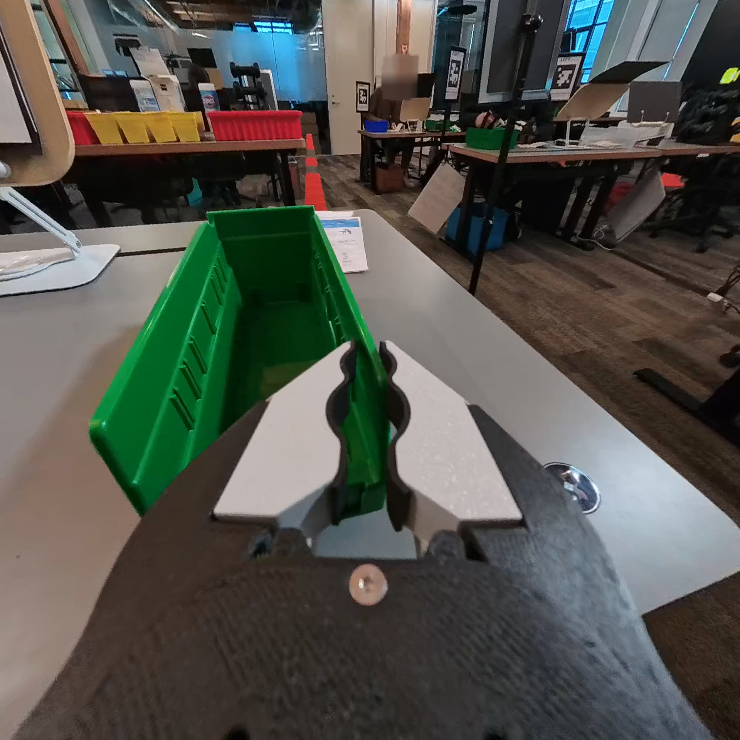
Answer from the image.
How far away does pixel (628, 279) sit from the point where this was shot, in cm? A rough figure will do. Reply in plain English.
Pixel (628, 279) sits about 211 cm away.
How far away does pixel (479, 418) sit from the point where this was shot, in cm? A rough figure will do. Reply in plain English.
Pixel (479, 418) sits about 9 cm away.
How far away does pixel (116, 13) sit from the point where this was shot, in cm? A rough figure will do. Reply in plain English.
Pixel (116, 13) sits about 481 cm away.
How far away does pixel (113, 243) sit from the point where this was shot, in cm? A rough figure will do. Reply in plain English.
Pixel (113, 243) sits about 54 cm away.
